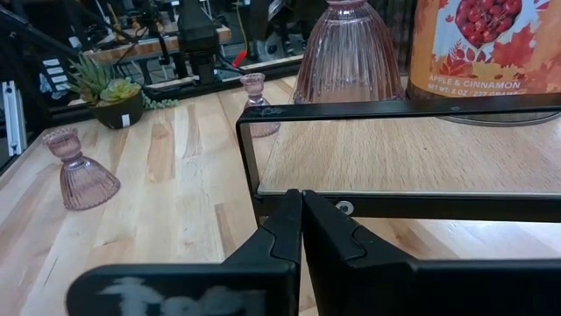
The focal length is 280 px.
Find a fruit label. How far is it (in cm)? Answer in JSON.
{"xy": [487, 40], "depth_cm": 12.1}
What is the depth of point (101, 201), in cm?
36.4
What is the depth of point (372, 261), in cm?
5.9
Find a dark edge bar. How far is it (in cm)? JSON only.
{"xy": [529, 207], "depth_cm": 10.2}
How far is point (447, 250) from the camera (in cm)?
24.6
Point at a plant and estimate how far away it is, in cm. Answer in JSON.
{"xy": [94, 75], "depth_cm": 54.4}
